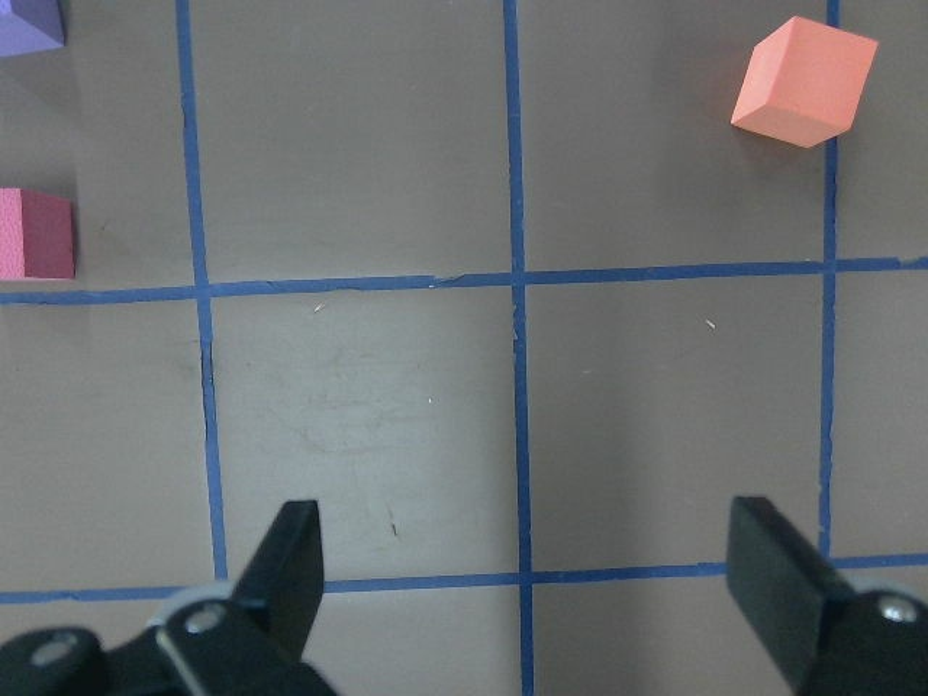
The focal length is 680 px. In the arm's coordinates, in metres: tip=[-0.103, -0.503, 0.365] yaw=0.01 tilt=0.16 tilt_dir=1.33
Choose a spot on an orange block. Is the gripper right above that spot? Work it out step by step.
Orange block: at (806, 71)
Spot straight below the gripper: (483, 370)
Error right in the image ≈ 0.216 m
Error up in the image ≈ 0.204 m
Image right, in the arm's axes = (cos(yaw), sin(yaw)) = (cos(0.01), sin(0.01)) = (1.000, 0.010)
Image up, in the arm's axes = (-sin(yaw), cos(yaw)) = (-0.010, 1.000)
Move = error right × image right + error up × image up = 0.216 × (1.000, 0.010) + 0.204 × (-0.010, 1.000) = (0.214, 0.206) m
Target = tip + move = (-0.103, -0.503) + (0.214, 0.206) = (0.111, -0.297) m
Length of the move = √(0.214² + 0.206²) = 0.297 m
Lined up (within 0.02 m)? 0.297 ≥ 0.02, so no
